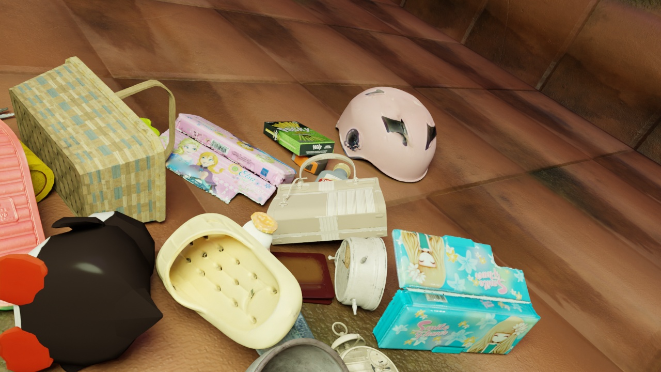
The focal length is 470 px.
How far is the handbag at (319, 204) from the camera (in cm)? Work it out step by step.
Endpoints: (267, 209), (386, 209)
Actual size ≈ 19.7 cm
Apparent size = 386 - 267 = 119 px
Distance from the camera = focal length * actual size / apparent size = 470 * 19.7 / 119 = 77.8 cm
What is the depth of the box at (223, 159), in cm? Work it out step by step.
Endpoints: (176, 119), (290, 182)
Actual size ≈ 22.8 cm
Apparent size = sqrt((290 - 176)^2 + (182 - 119)^2) = 130 px
Distance from the camera = focal length * actual size / apparent size = 470 * 22.8 / 130 = 82.4 cm
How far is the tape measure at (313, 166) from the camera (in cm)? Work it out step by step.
Endpoints: (291, 159), (326, 165)
Actual size ≈ 7.1 cm
Apparent size = sqrt((326 - 291)^2 + (165 - 159)^2) = 36 px
Distance from the camera = focal length * actual size / apparent size = 470 * 7.1 / 36 = 92.7 cm
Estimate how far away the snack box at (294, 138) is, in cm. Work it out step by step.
Endpoints: (265, 121), (325, 152)
Actual size ≈ 13.6 cm
Apparent size = sqrt((325 - 265)^2 + (152 - 121)^2) = 68 px
Distance from the camera = focal length * actual size / apparent size = 470 * 13.6 / 68 = 94.0 cm
